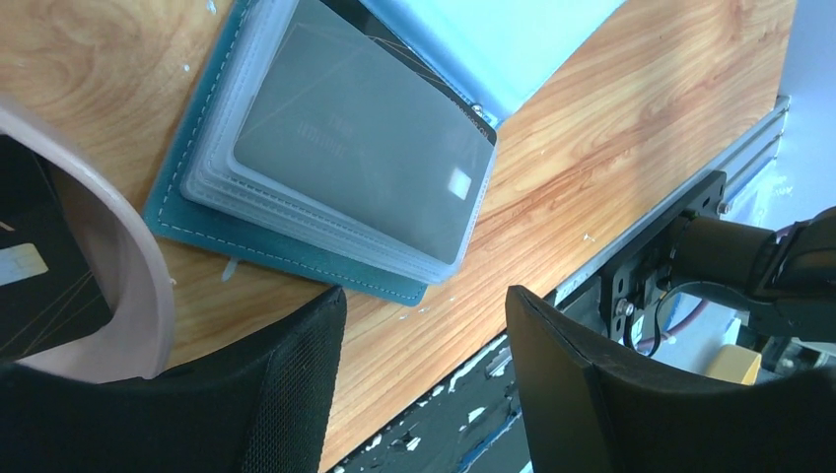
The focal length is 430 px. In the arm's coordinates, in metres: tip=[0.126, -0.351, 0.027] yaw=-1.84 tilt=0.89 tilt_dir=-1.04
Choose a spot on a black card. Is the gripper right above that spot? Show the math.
Black card: pixel (53, 305)
Spot straight below the gripper: (393, 279)
Offset right in the picture ≈ -0.097 m
Offset up in the picture ≈ 0.023 m, ignoring height (the point only appears below the landing spot because of the viewpoint)
Picture right, in the arm's axes = (cos(yaw), sin(yaw)) = (cos(-1.84), sin(-1.84)) = (-0.266, -0.964)
Picture up, in the arm's axes = (-sin(yaw), cos(yaw)) = (0.964, -0.266)
Move = offset right × picture right + offset up × picture up = -0.097 × (-0.266, -0.964) + 0.023 × (0.964, -0.266) = (0.048, 0.087) m
New position = tip + move = (0.126, -0.351) + (0.048, 0.087) = (0.174, -0.264) m
Length of the move = √(0.048² + 0.087²) = 0.099 m
Lined up (within 0.02 m)? 0.099 ≥ 0.02, so no
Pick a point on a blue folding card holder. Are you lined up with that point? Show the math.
Blue folding card holder: pixel (495, 76)
Spot straight below the gripper: (393, 279)
Offset right in the picture ≈ 0.034 m
Offset up in the picture ≈ 0.074 m
Picture right, in the arm's axes = (cos(yaw), sin(yaw)) = (cos(-1.84), sin(-1.84)) = (-0.266, -0.964)
Picture up, in the arm's axes = (-sin(yaw), cos(yaw)) = (0.964, -0.266)
Move = offset right × picture right + offset up × picture up = 0.034 × (-0.266, -0.964) + 0.074 × (0.964, -0.266) = (0.062, -0.052) m
New position = tip + move = (0.126, -0.351) + (0.062, -0.052) = (0.188, -0.403) m
Length of the move = √(0.062² + (-0.052)²) = 0.081 m
Lined up (within 0.02 m)? 0.081 ≥ 0.02, so no
